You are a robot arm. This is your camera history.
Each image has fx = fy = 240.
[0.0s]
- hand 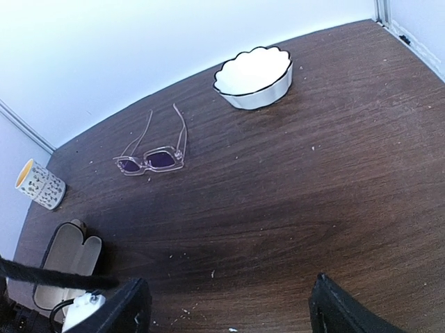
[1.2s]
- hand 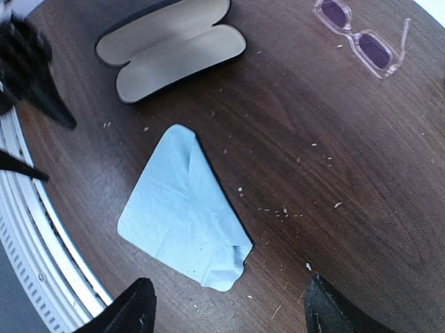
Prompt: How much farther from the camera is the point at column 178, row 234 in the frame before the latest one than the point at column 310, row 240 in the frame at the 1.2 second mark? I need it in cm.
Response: 8.6 cm

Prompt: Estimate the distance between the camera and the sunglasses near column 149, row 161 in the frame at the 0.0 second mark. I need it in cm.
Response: Roughly 37.5 cm

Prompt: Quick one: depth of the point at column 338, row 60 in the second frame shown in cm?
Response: Roughly 25.7 cm

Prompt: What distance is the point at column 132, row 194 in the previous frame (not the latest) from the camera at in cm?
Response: Roughly 38.8 cm

